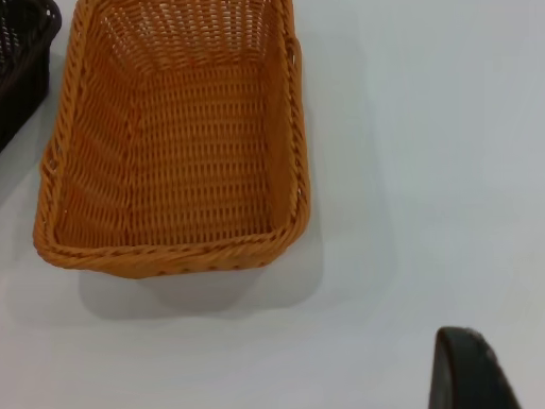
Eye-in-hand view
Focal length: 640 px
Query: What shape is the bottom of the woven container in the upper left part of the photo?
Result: It is roughly rectangular.
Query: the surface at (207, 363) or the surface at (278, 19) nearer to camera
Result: The surface at (207, 363).
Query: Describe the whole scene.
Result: An empty orange-brown woven basket sits on a plain white surface. Part of a black object shows at the upper left edge, and a dark gripper finger pokes in at the lower right. The rest of the surface is bare.
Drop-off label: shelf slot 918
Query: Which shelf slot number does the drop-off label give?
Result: The label gives shelf slot 918.
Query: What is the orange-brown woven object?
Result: A wicker-style basket
